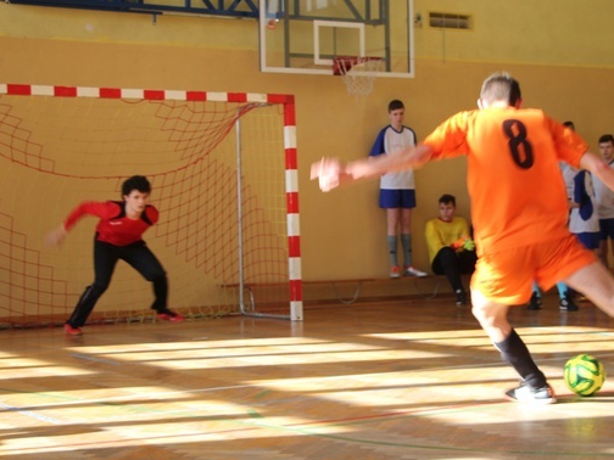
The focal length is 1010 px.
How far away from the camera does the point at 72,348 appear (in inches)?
340

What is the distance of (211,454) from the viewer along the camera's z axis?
4505 mm

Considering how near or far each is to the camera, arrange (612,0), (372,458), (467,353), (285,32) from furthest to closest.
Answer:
(612,0)
(285,32)
(467,353)
(372,458)

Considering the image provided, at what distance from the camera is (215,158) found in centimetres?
1205

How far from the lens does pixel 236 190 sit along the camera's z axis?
39.6 feet

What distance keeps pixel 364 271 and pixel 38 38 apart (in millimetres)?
4822

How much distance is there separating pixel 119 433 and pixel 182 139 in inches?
284

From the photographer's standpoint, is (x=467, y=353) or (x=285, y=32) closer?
(x=467, y=353)

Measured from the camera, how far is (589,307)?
1125cm

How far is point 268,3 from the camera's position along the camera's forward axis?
11740 mm

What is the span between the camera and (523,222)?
4.93 m

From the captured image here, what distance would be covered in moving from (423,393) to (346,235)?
6867 millimetres

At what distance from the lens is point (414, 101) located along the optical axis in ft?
42.9

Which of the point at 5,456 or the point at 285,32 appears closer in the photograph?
the point at 5,456

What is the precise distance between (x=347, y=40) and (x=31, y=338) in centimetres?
513

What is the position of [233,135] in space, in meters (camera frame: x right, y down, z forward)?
(-0.88, -1.14, 12.16)

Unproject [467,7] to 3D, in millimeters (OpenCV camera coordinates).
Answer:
(2141, -2971, 13389)

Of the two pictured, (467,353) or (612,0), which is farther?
(612,0)

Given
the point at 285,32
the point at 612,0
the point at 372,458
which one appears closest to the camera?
the point at 372,458

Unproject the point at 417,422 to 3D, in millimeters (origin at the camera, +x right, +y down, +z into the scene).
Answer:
(558, 978, 5076)

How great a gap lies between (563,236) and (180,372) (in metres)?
3.16

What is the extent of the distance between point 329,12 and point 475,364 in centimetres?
608

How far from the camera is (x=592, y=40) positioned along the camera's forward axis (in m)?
14.2
